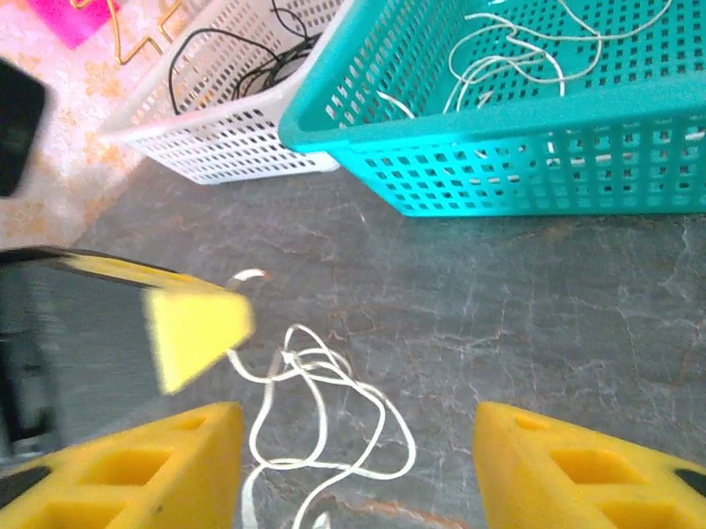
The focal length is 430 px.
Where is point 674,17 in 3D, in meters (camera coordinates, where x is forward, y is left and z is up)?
(0.309, -0.229, 0.176)

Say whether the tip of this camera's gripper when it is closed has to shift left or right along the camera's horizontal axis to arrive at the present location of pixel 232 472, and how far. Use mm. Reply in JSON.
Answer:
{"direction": "left", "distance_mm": 26}

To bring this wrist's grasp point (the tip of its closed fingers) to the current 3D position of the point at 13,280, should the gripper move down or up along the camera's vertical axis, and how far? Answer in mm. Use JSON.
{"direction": "up", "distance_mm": 29}

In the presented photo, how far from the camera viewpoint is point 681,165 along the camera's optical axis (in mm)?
185

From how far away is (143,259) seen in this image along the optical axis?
444mm

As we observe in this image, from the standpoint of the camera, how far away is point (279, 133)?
0.803ft

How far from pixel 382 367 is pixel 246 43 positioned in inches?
18.88

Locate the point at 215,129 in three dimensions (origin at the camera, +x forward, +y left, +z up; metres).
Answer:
(0.333, 0.110, 0.102)

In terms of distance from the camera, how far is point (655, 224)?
22.9 cm

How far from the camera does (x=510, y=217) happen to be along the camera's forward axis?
27.3 cm

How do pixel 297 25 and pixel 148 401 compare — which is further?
pixel 297 25

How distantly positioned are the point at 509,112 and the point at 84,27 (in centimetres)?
55.9

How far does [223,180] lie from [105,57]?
0.33 meters

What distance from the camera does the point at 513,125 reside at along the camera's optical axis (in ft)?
0.55

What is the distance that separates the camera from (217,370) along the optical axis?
0.31 m

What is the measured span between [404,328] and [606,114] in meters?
0.15

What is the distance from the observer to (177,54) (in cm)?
46.4

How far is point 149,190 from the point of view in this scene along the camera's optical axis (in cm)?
54.0

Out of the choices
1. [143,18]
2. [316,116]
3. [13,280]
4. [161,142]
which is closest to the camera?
[13,280]

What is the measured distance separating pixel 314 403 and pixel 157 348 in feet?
0.46

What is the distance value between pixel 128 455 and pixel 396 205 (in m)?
0.24

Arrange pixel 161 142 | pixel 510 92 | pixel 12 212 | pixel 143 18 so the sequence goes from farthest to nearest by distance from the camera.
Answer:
1. pixel 143 18
2. pixel 12 212
3. pixel 161 142
4. pixel 510 92

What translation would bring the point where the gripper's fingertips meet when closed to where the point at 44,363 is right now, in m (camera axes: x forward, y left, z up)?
(0.037, 0.096, 0.004)

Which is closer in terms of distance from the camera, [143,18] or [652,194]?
[652,194]

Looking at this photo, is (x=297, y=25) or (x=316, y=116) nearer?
(x=316, y=116)

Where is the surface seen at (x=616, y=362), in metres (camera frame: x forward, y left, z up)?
(0.199, -0.120, -0.047)

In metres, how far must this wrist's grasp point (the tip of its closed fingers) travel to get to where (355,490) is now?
0.15
